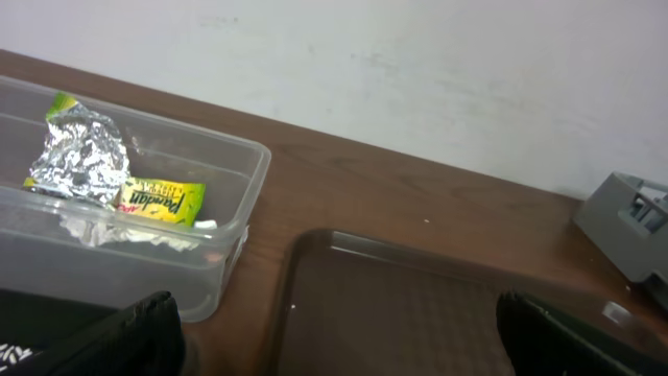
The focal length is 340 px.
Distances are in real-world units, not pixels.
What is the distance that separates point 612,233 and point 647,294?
97mm

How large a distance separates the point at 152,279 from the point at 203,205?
0.105 metres

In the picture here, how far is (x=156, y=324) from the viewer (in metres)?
0.087

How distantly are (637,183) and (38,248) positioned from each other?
783mm

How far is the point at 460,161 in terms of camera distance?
642 mm

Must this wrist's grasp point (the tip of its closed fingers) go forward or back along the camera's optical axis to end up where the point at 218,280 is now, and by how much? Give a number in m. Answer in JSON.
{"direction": "forward", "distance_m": 0.140}

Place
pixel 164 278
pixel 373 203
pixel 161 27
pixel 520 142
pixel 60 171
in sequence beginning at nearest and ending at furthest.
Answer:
pixel 164 278, pixel 60 171, pixel 373 203, pixel 161 27, pixel 520 142

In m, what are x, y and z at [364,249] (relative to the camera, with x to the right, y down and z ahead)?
(0.030, 0.065, 0.370)

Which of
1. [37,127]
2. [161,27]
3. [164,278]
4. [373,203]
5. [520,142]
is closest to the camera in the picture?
[164,278]

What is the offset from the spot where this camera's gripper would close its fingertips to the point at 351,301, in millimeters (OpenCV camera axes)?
(14, 68, 213)

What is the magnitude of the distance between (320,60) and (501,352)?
0.468 meters

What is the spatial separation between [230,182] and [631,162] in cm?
73.8

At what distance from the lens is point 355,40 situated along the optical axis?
53.4 centimetres

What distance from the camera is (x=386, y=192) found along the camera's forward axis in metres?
0.498

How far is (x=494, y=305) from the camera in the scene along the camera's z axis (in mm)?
357

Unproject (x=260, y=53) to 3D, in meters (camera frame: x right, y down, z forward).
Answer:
(-0.124, -0.218, 0.545)

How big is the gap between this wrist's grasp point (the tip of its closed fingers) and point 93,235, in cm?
17.9

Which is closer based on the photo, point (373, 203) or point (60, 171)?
point (60, 171)

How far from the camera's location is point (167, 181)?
0.309m

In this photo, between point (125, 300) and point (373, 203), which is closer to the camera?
point (125, 300)

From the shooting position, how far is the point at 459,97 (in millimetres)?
580

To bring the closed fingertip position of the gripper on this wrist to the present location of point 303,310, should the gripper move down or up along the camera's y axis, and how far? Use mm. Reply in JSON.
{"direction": "down", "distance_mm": 69}

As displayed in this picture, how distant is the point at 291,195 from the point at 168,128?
0.558 feet

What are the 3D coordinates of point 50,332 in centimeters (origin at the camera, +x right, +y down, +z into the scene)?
(-18.6, 9.3, 21.7)

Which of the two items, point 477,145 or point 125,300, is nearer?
point 125,300

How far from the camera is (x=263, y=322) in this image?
26.9cm

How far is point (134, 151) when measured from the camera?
31.0 centimetres
